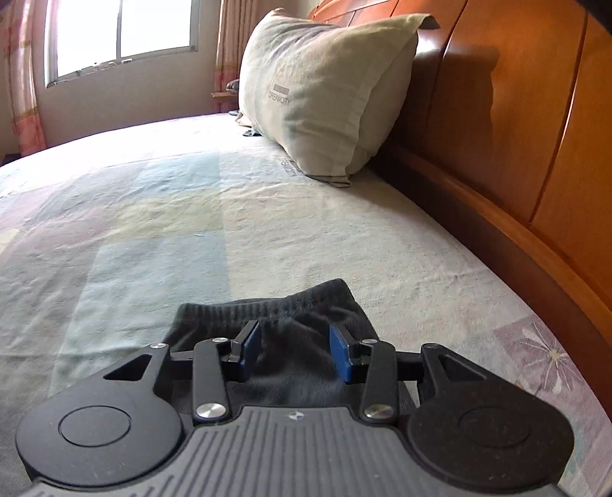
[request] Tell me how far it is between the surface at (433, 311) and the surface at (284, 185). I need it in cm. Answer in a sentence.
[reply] The distance separating the surface at (433, 311) and the surface at (284, 185) is roughly 31.3 cm.
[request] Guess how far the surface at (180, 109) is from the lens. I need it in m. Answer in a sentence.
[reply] Along the camera's viewing axis, the surface at (180, 109) is 1.910 m out.
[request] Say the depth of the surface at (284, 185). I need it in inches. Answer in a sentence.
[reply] From the viewpoint of this photo, the surface at (284, 185) is 18.0 in away.
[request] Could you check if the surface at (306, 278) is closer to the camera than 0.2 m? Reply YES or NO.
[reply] NO
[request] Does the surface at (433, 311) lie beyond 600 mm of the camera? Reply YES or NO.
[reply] NO
